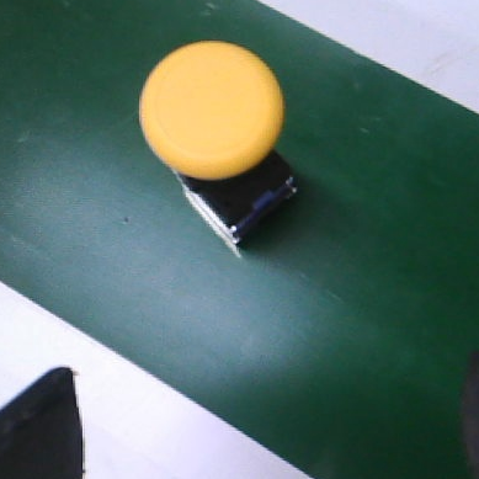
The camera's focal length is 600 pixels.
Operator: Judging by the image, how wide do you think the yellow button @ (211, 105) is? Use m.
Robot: From the image, the width of the yellow button @ (211, 105) is estimated at 0.036 metres.
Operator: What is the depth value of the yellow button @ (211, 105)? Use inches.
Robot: The range from the camera to the yellow button @ (211, 105) is 6.1 inches.
